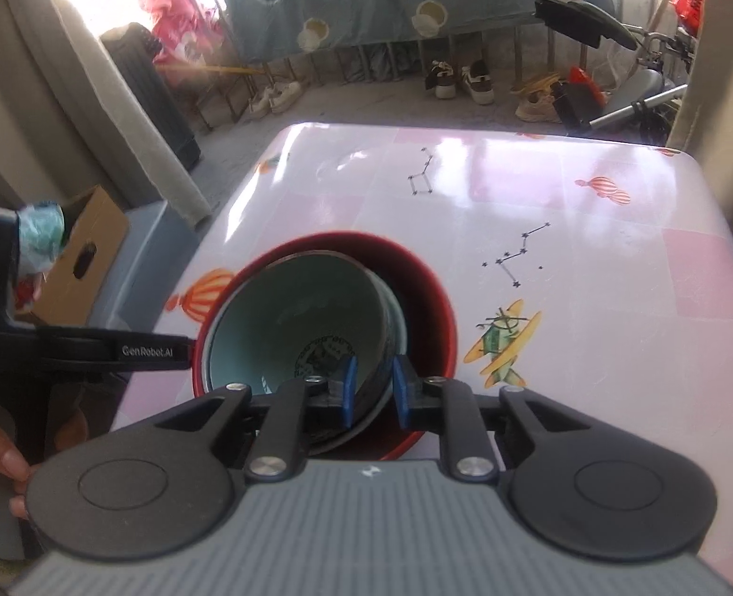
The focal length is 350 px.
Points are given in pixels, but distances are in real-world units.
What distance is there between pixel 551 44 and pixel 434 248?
52.98 inches

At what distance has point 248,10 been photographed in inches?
52.73

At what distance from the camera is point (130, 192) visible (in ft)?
3.30

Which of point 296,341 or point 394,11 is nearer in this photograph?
point 296,341

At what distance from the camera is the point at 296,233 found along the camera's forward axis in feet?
1.09

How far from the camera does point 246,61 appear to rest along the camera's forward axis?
5.436 feet

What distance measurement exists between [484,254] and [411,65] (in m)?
1.51

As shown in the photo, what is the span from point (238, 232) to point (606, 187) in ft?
1.24

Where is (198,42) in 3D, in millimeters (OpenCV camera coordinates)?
(-1086, -1608, 1619)

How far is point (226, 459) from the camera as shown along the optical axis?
2.63 inches

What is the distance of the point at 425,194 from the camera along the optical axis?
1.046 feet

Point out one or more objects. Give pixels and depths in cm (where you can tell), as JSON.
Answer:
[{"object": "bench", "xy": [530, 191], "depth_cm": 28.8}, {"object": "large red bowl", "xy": [426, 299]}, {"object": "pale green bowl", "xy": [290, 317], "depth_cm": 20.3}]

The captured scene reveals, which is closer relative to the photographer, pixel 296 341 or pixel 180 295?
pixel 296 341

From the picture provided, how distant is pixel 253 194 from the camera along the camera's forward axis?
385 mm

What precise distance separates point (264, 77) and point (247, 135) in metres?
0.55

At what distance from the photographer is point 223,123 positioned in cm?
175.4

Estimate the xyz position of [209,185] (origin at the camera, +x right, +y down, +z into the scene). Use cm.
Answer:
(-68.6, -48.4, 138.0)

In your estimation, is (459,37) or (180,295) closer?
(180,295)
